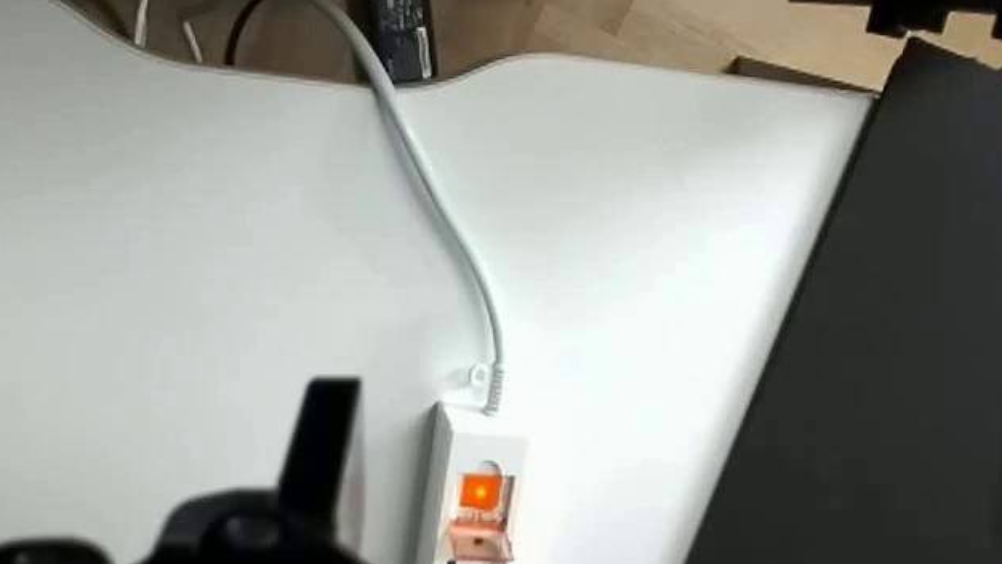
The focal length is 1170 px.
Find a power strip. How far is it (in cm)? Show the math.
Position in the image: (476, 441)
Edges: (424, 503), (515, 513)
Size in pixels = √((515 - 424)² + (513 - 503)²) = 92 px
True size ≈ 5.1 cm
Distance from the camera = focal length × true size / size in pixels = 1170 × 5.1 / 92 = 64.9 cm
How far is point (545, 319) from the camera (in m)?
0.656
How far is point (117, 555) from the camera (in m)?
0.653
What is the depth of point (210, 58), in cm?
142.2
